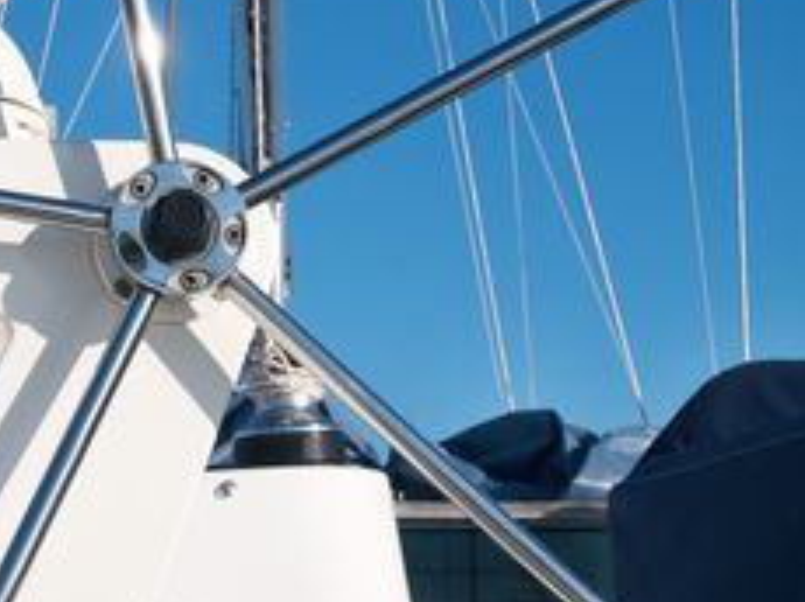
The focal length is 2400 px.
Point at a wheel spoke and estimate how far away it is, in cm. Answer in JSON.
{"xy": [523, 47], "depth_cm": 139.8}
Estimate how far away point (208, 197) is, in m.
1.38
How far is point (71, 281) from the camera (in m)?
1.49
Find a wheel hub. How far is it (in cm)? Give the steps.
Position in the image: (176, 229)
Edge pixels: (106, 264), (239, 197)
Size in pixels = sqrt((239 - 106)^2 + (264 - 197)^2) = 149 px
True size: about 8.6 cm
Distance = focal length * true size / size in pixels = 2400 * 8.6 / 149 = 138.5 cm
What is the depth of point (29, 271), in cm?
149.9
